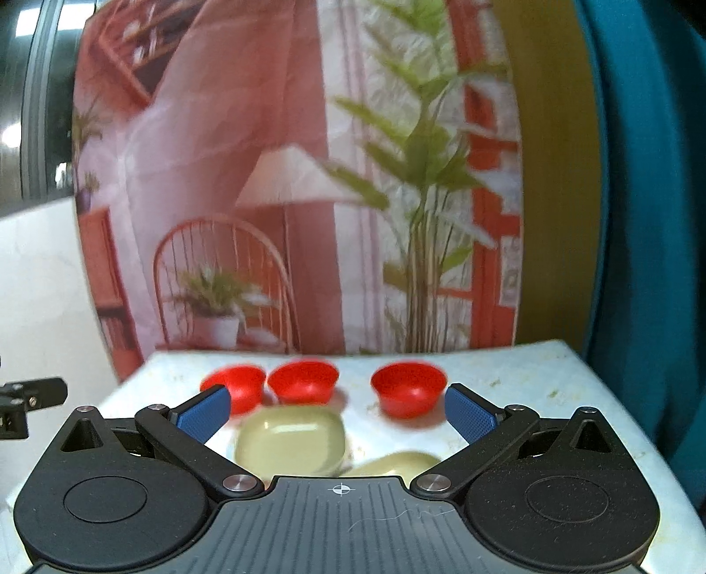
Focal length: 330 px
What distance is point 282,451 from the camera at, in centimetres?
42.9 cm
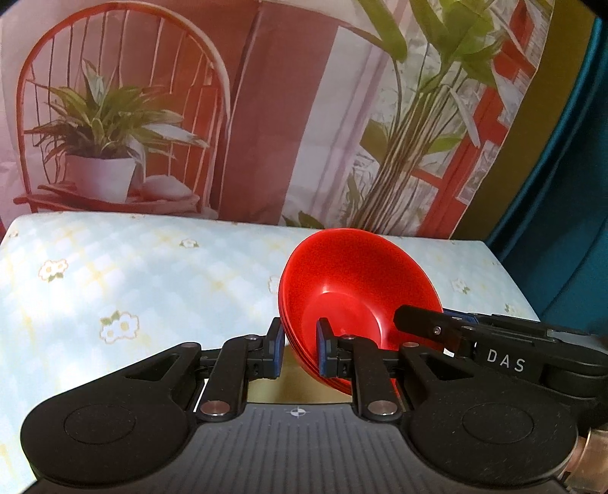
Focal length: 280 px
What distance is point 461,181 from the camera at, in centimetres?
49.6 cm
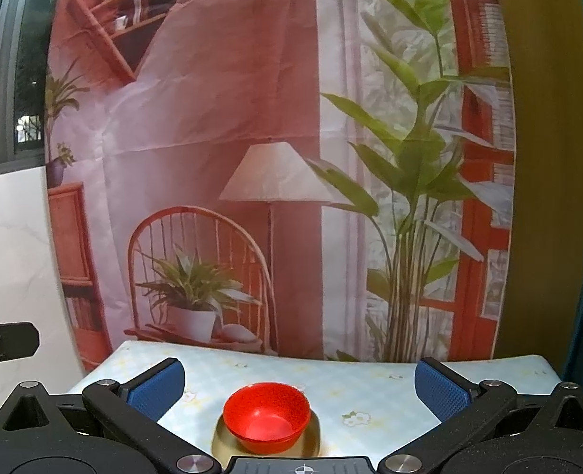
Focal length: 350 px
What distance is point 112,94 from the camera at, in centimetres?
81.7 cm
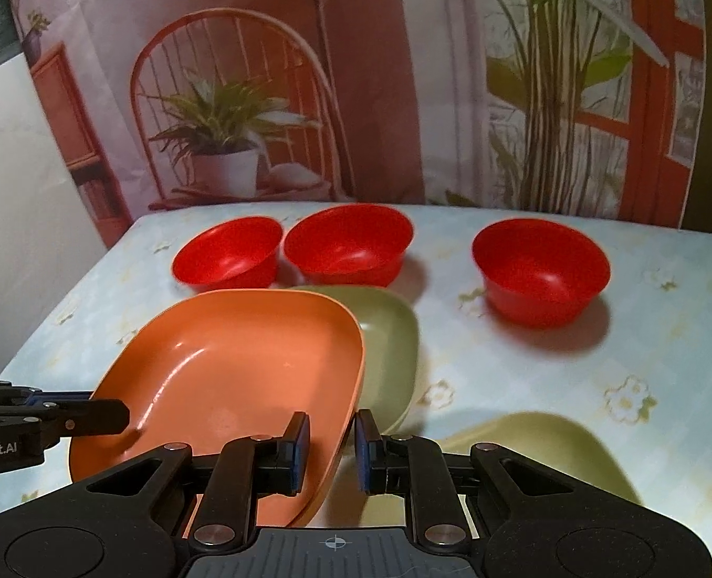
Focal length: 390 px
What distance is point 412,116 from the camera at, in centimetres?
50.9 cm
